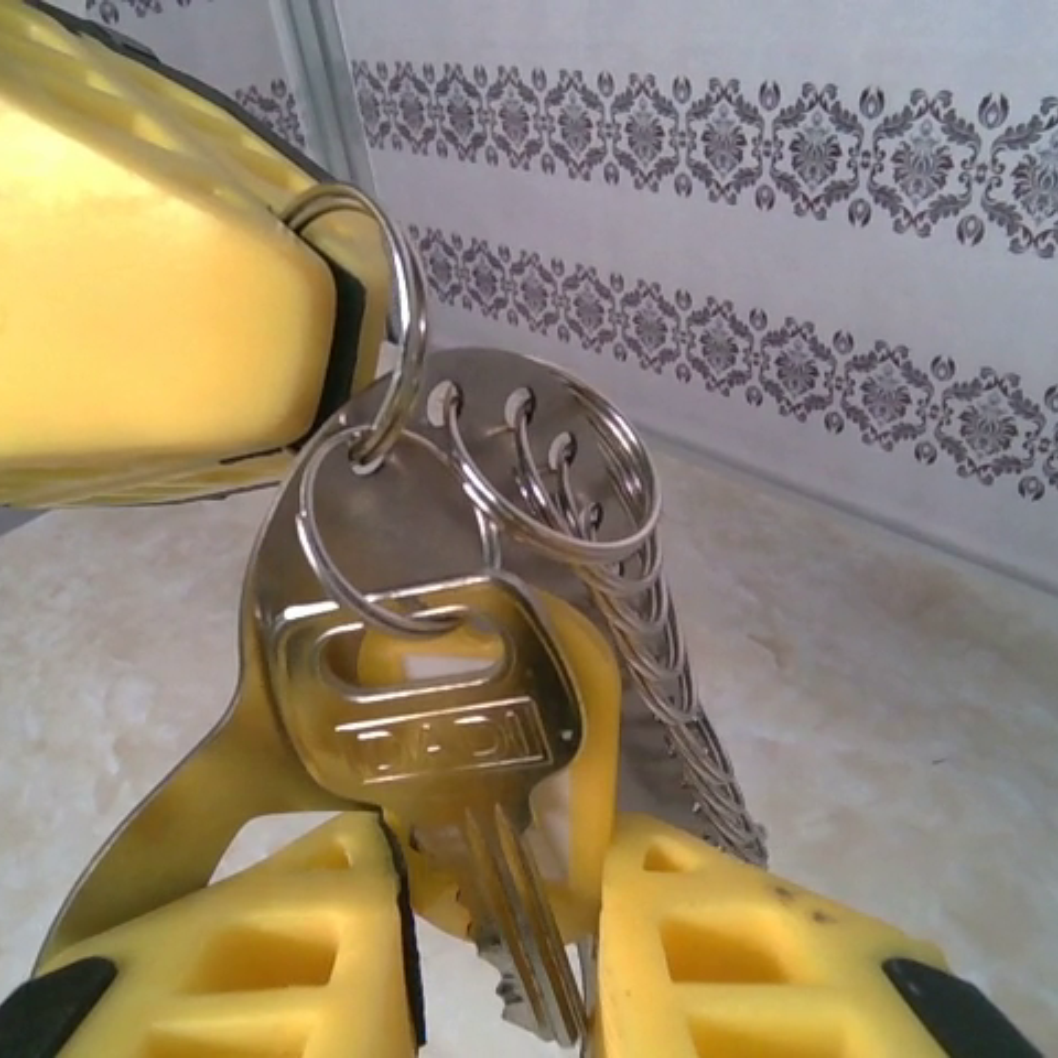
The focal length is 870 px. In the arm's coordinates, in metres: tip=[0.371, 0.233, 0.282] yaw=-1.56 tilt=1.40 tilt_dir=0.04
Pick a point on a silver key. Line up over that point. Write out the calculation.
Silver key: at (435, 706)
Where the gripper would land: (504, 865)
Error right in the image ≈ -0.003 m
Error up in the image ≈ 0.002 m
Image right, in the arm's axes = (cos(yaw), sin(yaw)) = (cos(-1.56), sin(-1.56)) = (0.011, -1.000)
Image up, in the arm's axes = (-sin(yaw), cos(yaw)) = (1.000, 0.011)
Move = error right × image right + error up × image up = -0.003 × (0.011, -1.000) + 0.002 × (1.000, 0.011) = (0.002, 0.003) m
Goal = tip + move = (0.371, 0.233) + (0.002, 0.003) = (0.373, 0.236) m
Length of the move = √(0.002² + 0.003²) = 0.004 m
Lined up to begin with (within 0.02 m)? 0.004 < 0.02, so yes
